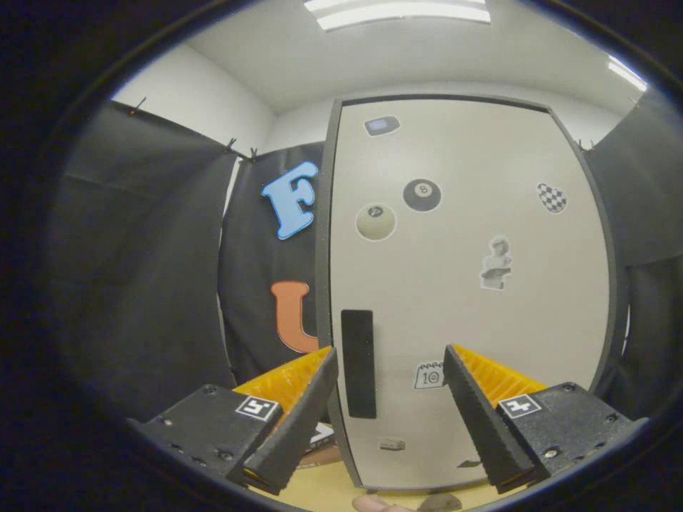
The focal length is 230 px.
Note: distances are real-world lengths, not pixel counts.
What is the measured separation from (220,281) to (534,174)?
1108mm

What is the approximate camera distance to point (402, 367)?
0.206 m

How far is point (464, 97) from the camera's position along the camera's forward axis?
0.795 ft

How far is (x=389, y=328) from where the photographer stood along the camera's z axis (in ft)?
0.714

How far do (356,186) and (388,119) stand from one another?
135 millimetres

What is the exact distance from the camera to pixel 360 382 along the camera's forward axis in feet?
0.662

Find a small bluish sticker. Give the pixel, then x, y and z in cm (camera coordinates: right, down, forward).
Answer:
(381,126), at (4.5, -20.4, 26.9)

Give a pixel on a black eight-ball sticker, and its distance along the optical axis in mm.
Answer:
[422,195], 234 mm

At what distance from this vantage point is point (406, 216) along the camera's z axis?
234 mm

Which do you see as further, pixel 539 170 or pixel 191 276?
pixel 191 276

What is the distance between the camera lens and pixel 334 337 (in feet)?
0.743

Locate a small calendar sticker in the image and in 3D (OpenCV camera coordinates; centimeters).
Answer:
(428, 374), at (8.3, 13.9, 19.6)

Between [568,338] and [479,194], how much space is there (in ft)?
0.719

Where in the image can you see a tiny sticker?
[393, 445]

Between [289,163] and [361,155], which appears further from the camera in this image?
[289,163]

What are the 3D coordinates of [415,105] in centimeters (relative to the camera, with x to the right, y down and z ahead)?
(9.4, -25.8, 26.3)

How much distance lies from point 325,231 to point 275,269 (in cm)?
69.7

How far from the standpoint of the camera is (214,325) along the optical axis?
0.854m

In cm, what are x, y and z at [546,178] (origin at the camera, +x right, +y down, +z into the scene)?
(24.3, -11.7, 18.7)

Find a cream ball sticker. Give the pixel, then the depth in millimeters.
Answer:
[376,221], 243 millimeters

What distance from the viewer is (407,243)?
22.9 centimetres

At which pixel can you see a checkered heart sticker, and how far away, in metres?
(551, 198), 0.182 metres
